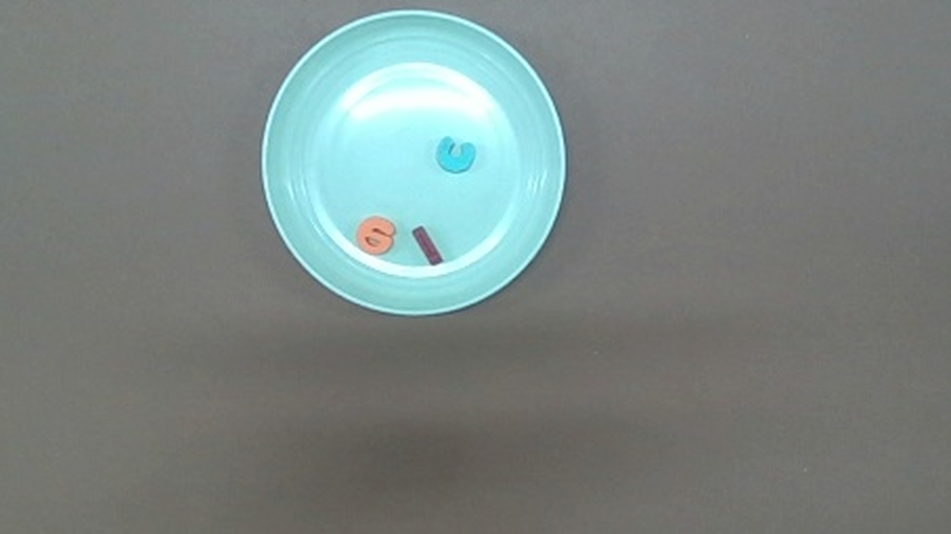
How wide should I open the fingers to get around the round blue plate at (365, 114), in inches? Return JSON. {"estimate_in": 7.7}
